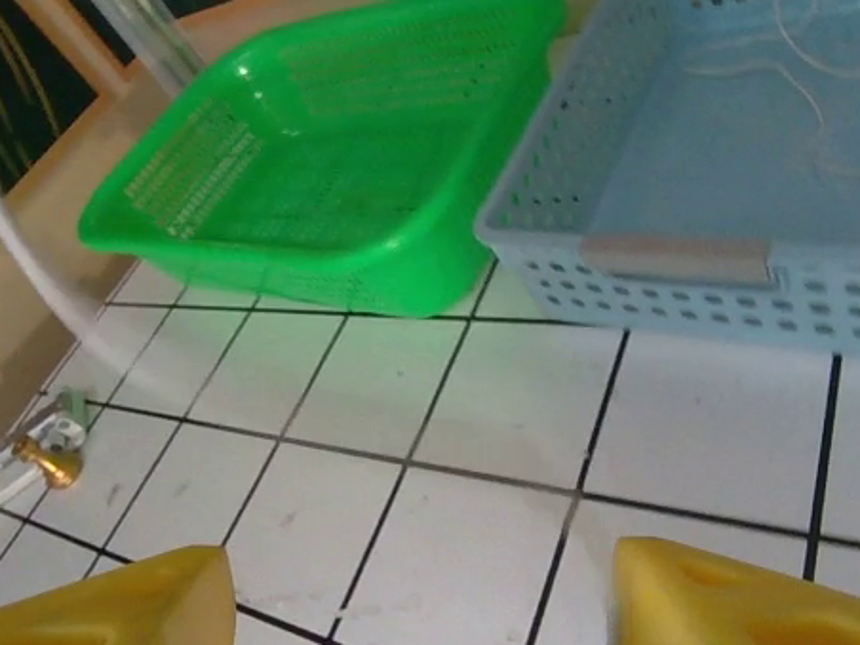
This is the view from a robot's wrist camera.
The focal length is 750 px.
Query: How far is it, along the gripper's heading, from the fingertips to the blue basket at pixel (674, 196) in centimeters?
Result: 35.6 centimetres
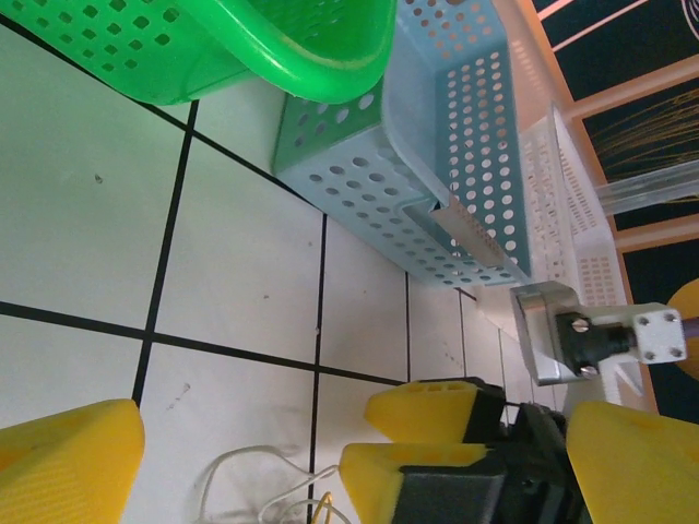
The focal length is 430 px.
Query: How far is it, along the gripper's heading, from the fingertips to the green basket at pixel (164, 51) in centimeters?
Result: 9.2 centimetres
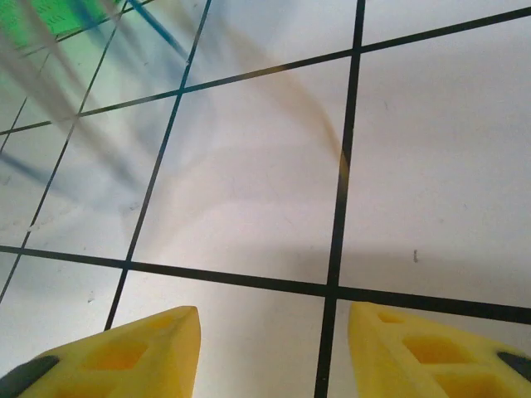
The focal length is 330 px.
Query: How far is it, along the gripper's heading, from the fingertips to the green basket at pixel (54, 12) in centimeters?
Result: 23.9 centimetres
